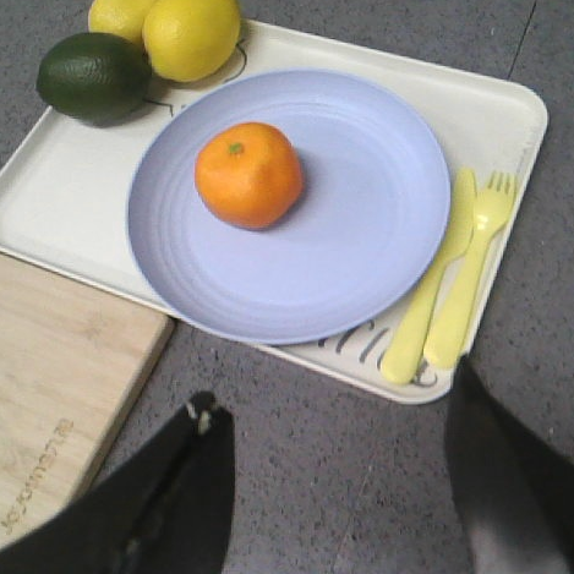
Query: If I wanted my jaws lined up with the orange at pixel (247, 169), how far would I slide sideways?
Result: left by 2.2 inches
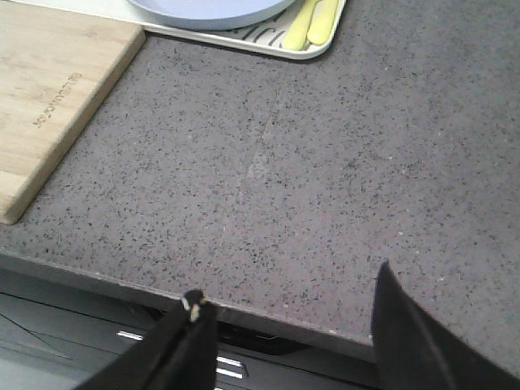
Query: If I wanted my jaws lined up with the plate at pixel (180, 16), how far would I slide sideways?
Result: left by 4.3 inches
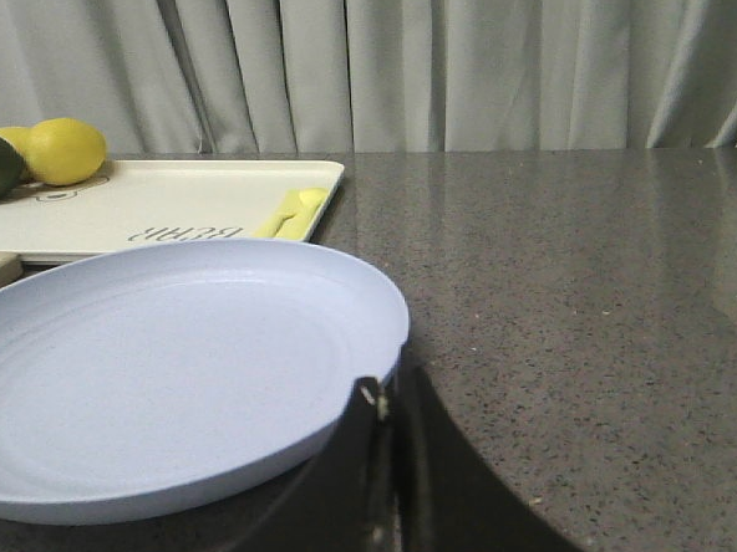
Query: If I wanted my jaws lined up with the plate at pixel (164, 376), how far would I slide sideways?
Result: left by 4.3 inches
